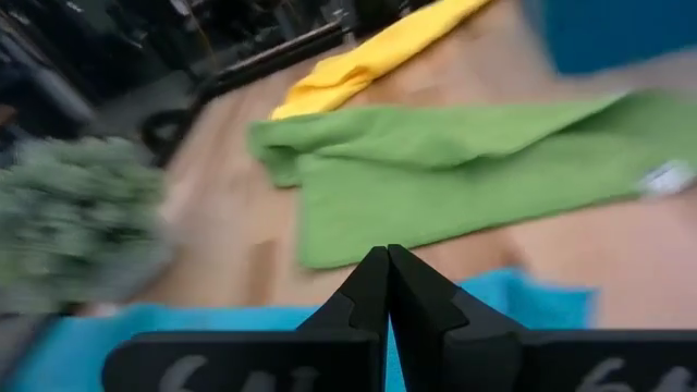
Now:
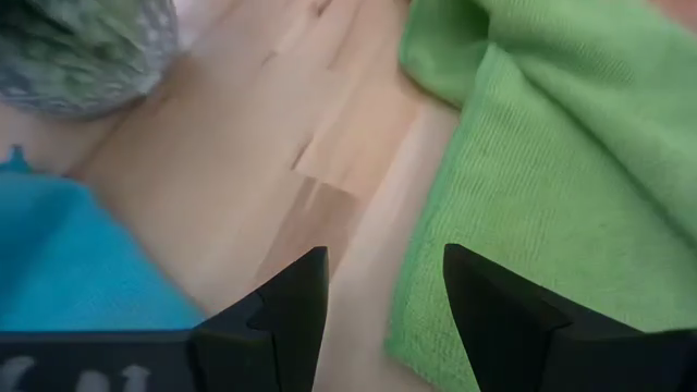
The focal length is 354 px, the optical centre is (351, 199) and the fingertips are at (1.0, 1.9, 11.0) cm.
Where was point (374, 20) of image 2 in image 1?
[257, 178]
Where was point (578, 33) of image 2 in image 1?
[330, 130]
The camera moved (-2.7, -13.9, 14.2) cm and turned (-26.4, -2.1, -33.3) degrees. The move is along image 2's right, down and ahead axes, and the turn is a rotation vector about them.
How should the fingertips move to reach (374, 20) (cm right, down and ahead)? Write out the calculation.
In image 1: (257, 178)
Lens distortion: small
Corrected for the turn = (257, 178) rotated by (26.4, 2.1, 33.3) degrees = (338, -50)
Disparity in y = -50 - 20 = -70 px
Pixels from centre = -50 - 199 = -249 px
Depth = (focal length * move down - pixels from centre * move ahead) / disparity = (354 * (-13.9) - (-249) * 14.2) / (-70) = (-4920.6 - (-3535.8)) / (-70) = -1384.8 / (-70) = 19.8 cm
Right of the camera = (x - centre x) * depth / focal length = (374 - 351) * 19.8 / 354 = 1.3 cm
Down from the camera = (y - centre y) * depth / focal length = (20 - 199) * 19.8 / 354 = -10.0 cm
Offset = (right, down, depth) - fingertips = (1.3, -10.0, 19.8) - (1.0, 1.9, 11.0) = (0.3, -11.9, 8.8) cm
Between the fingers? no
